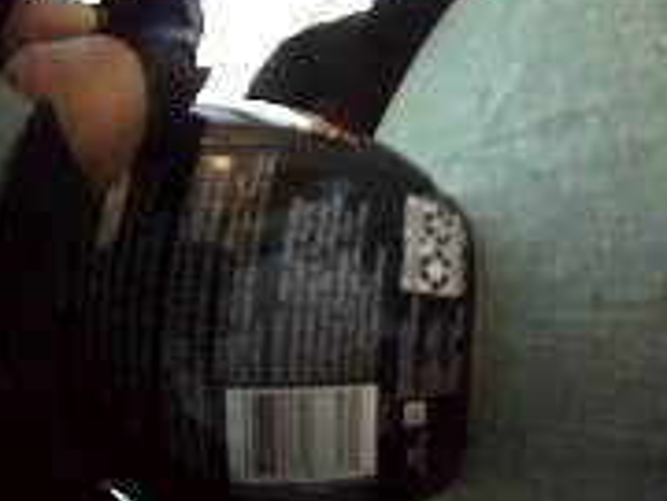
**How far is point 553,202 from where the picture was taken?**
7.4 centimeters

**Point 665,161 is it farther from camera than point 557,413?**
Nope

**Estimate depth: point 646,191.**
4.4 centimeters

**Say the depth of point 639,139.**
4.5 centimeters

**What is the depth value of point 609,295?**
5.4 centimeters

